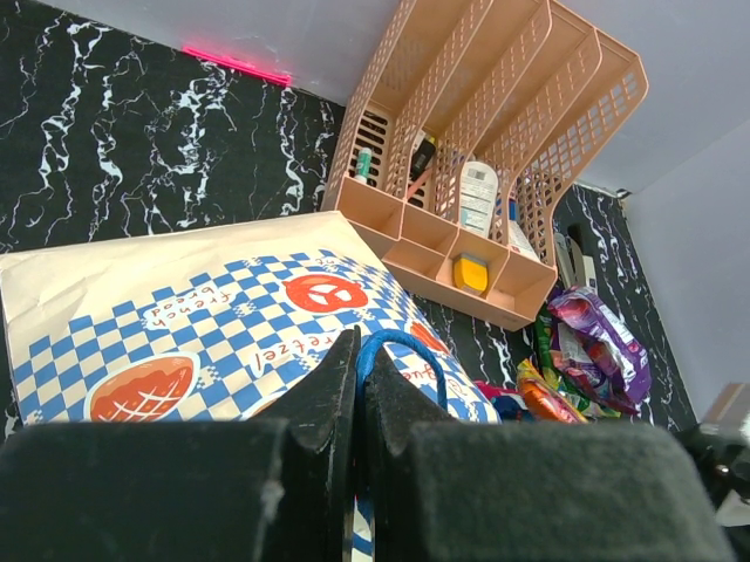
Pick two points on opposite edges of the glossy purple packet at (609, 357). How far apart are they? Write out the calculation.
Real span ≈ 17.7 cm
Edges: (578, 288), (634, 411)
Apparent span = √((634 − 578)² + (411 − 288)²) = 135 px
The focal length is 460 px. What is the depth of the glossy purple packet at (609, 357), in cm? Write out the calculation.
Depth = focal length × real span / apparent span = 460 × 17.7 / 135 = 60.3 cm
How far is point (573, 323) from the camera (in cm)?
60.1
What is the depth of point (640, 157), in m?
0.909
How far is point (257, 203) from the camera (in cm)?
58.1
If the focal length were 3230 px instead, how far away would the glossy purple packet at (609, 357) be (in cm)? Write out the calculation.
Depth = focal length × real span / apparent span = 3230 × 17.7 / 135 = 423.5 cm
